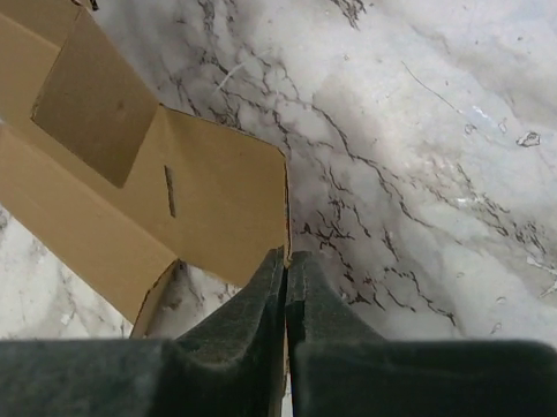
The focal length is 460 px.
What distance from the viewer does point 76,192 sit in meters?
0.284

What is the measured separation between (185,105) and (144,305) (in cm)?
11.4

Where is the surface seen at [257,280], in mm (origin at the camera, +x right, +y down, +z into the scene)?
(-5, 18, 114)

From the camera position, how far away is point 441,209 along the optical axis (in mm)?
193

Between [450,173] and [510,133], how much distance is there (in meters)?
0.030

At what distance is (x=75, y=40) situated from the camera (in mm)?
148

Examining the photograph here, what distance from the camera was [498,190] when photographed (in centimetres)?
18.4

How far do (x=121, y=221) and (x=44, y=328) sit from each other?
8.3 centimetres

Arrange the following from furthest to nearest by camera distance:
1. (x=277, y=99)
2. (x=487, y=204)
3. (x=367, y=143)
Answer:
(x=277, y=99), (x=367, y=143), (x=487, y=204)

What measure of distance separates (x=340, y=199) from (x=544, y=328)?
0.330 ft

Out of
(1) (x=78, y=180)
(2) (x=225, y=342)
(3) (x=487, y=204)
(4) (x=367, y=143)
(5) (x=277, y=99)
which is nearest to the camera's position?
(2) (x=225, y=342)

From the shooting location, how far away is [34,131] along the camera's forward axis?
29.7 centimetres

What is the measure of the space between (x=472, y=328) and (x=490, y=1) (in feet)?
0.483

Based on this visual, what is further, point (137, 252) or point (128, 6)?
point (128, 6)

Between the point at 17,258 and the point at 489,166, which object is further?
the point at 17,258

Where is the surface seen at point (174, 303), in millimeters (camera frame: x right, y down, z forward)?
(-54, 50, 244)

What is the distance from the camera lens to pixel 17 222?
0.310 metres

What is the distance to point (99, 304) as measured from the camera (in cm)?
26.6

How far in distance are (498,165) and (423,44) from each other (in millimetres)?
69

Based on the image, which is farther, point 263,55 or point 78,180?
point 78,180

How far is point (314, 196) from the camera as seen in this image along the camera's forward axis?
22.0 centimetres

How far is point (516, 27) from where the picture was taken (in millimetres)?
193

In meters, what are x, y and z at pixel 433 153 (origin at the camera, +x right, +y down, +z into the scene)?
(0.069, -0.025, 0.199)
